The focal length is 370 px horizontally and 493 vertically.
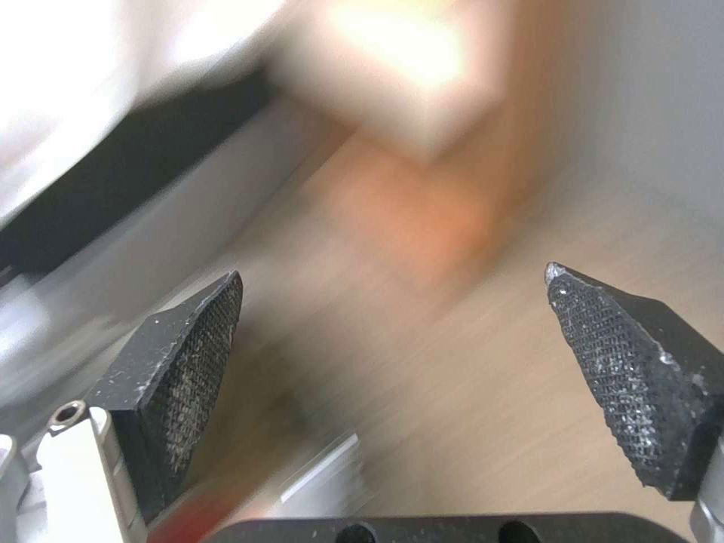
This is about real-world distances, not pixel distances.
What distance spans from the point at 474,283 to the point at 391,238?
0.273 feet

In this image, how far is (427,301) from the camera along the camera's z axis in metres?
0.313

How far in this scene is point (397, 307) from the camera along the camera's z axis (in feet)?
1.028

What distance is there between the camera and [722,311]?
278mm

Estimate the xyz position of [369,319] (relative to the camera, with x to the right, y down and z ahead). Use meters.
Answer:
(0.006, 0.029, 0.311)

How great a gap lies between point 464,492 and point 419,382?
6.5cm

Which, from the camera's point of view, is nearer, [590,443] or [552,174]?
[590,443]

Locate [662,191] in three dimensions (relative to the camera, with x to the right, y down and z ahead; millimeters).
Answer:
(282, -57, 339)

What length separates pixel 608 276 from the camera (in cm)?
30.5

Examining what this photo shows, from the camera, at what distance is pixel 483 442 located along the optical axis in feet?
0.831

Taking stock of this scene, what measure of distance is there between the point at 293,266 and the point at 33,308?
0.874 feet

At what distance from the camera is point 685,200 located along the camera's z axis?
33.1 centimetres

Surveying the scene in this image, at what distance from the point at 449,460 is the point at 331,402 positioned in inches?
3.58

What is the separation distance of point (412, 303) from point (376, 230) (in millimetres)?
74

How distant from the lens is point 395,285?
1.065 ft

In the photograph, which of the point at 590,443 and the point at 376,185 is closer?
the point at 590,443

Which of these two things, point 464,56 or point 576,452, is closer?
point 576,452

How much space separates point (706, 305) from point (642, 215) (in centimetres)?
7.7

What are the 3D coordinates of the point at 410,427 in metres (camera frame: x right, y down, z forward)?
(0.035, 0.084, 0.264)

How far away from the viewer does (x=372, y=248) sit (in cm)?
34.8

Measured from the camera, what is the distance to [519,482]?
0.239m
